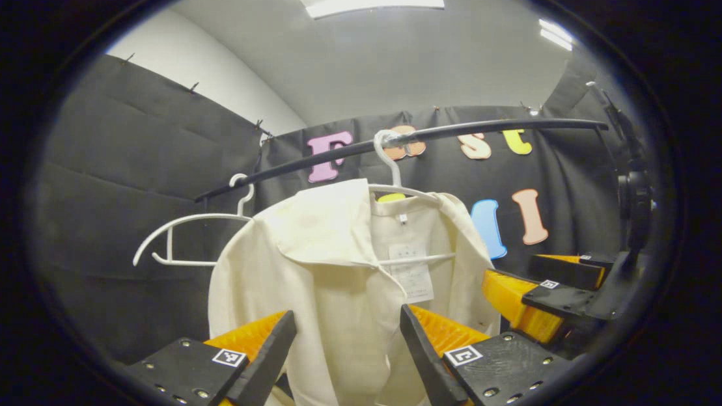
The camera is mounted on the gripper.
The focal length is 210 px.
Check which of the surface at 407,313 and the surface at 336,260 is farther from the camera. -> The surface at 336,260
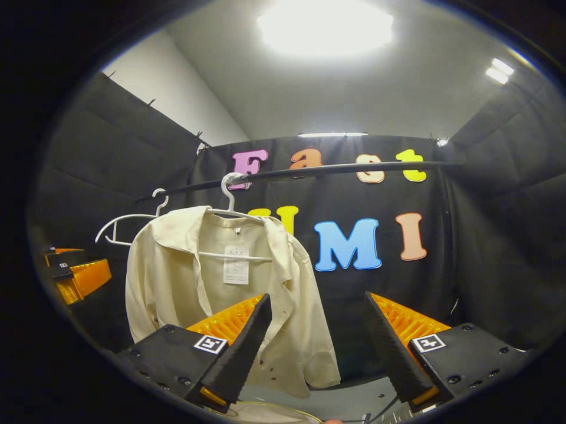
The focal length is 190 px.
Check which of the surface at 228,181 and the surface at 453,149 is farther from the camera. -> The surface at 453,149
